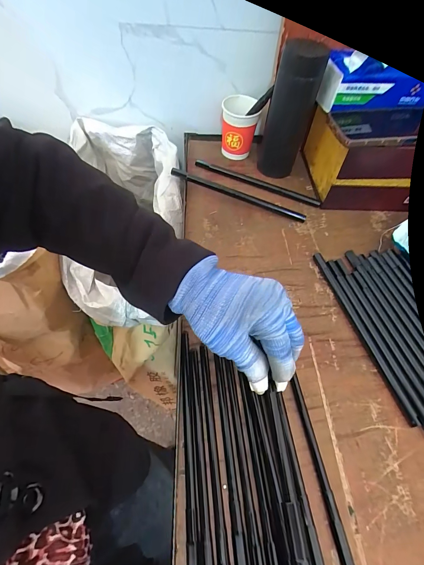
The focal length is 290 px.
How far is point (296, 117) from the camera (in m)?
0.437
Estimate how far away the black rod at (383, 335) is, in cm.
35.5
